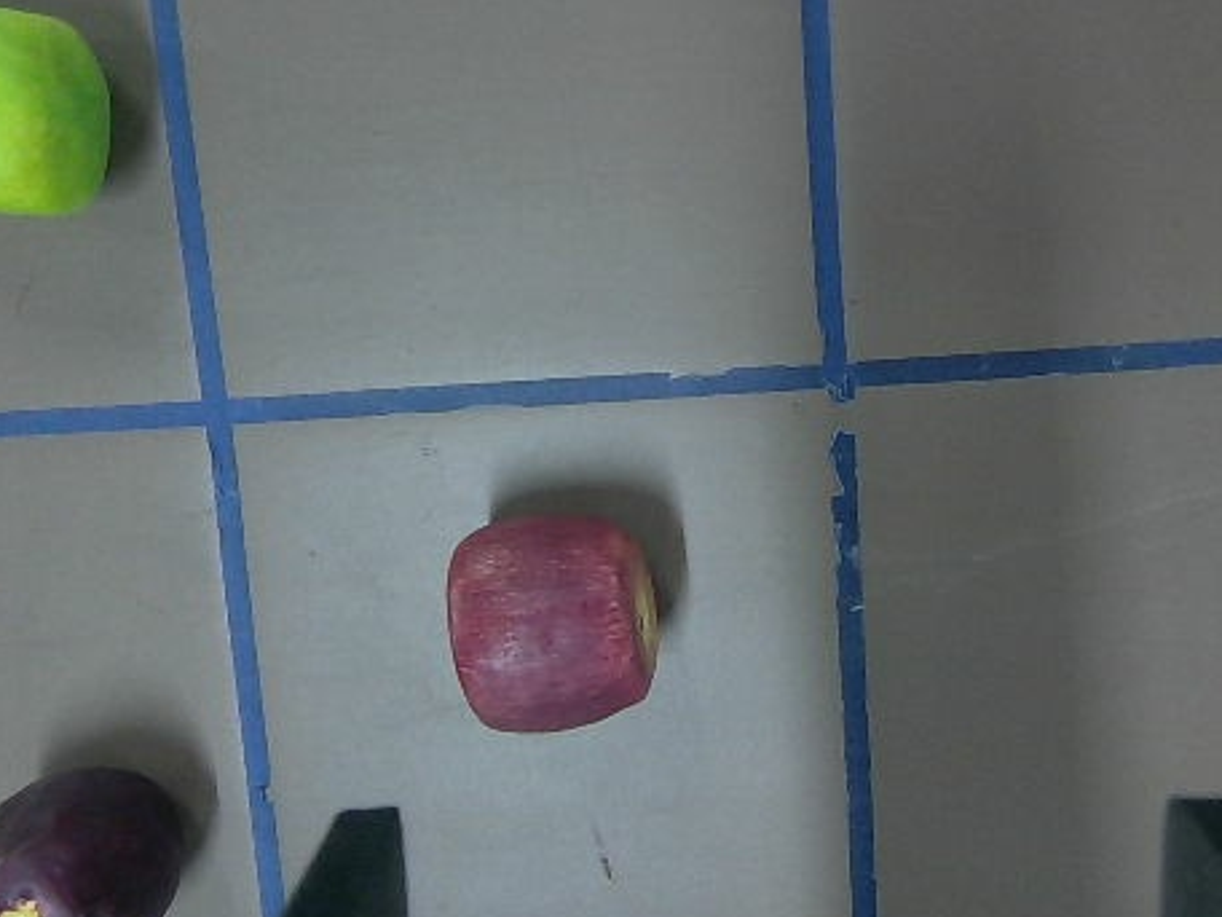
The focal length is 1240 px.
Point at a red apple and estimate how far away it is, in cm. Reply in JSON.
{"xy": [550, 593], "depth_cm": 42.2}
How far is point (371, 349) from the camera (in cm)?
48.0
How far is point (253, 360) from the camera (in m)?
0.482
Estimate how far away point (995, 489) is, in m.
0.476
